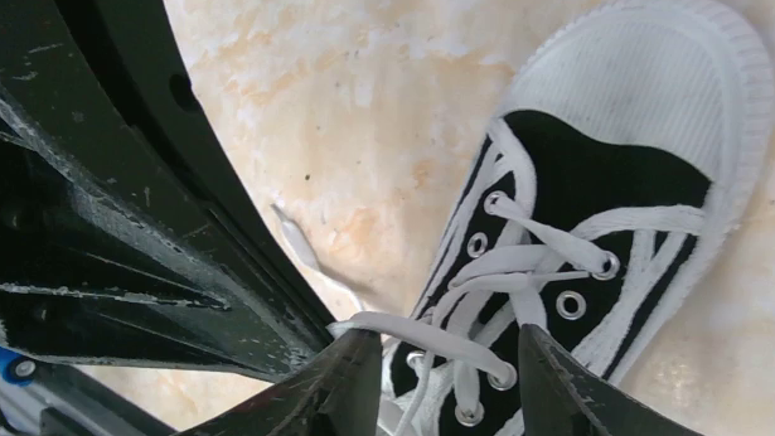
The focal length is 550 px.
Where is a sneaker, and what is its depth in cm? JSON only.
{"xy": [618, 168], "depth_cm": 16.4}
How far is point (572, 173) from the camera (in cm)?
17.1
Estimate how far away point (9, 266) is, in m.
0.119
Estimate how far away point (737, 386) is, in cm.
19.0
